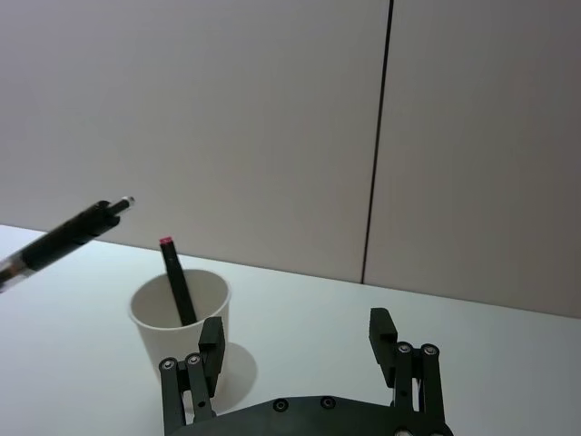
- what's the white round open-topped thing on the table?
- It's a white cup.
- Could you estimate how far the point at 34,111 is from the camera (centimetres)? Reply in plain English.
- The point at 34,111 lies at roughly 57.8 cm from the camera.
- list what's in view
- cup, two pen-like items, gripper fingers, table, wall panels
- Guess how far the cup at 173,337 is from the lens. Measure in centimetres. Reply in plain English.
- The photo places the cup at 173,337 at a depth of 33.0 cm.
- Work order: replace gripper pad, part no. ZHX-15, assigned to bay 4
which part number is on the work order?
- The part number is ZHX-15.
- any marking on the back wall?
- a thin dark, near-vertical line
